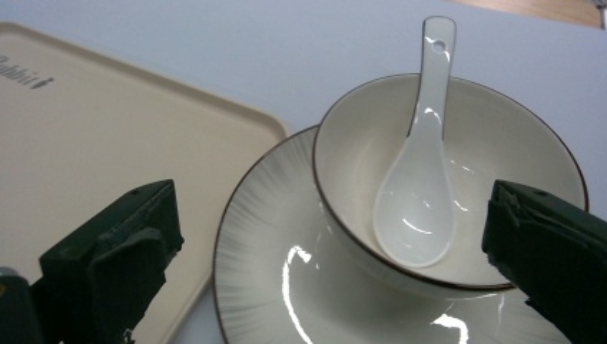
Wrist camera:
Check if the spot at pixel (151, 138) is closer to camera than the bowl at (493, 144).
Nope

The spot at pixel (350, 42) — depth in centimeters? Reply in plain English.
Seen from the camera, the spot at pixel (350, 42) lies at a depth of 30.8 cm.

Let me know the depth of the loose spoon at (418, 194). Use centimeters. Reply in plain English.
In this image, the depth of the loose spoon at (418, 194) is roughly 17.0 cm.

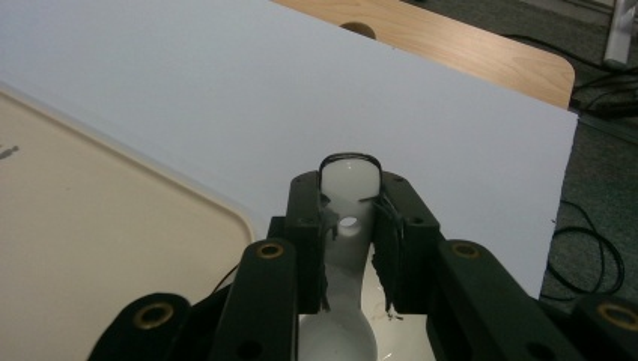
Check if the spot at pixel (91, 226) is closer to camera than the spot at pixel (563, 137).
Yep

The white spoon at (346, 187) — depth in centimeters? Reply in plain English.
Seen from the camera, the white spoon at (346, 187) lies at a depth of 9.7 cm.

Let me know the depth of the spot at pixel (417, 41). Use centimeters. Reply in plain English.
In this image, the depth of the spot at pixel (417, 41) is roughly 38.8 cm.

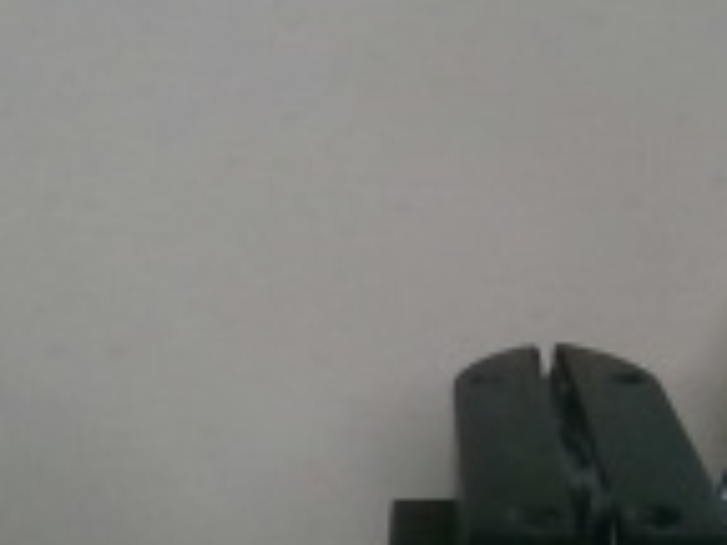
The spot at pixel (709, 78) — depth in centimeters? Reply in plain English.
Seen from the camera, the spot at pixel (709, 78) lies at a depth of 13.1 cm.

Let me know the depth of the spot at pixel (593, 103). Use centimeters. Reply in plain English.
In this image, the depth of the spot at pixel (593, 103) is roughly 13.3 cm.

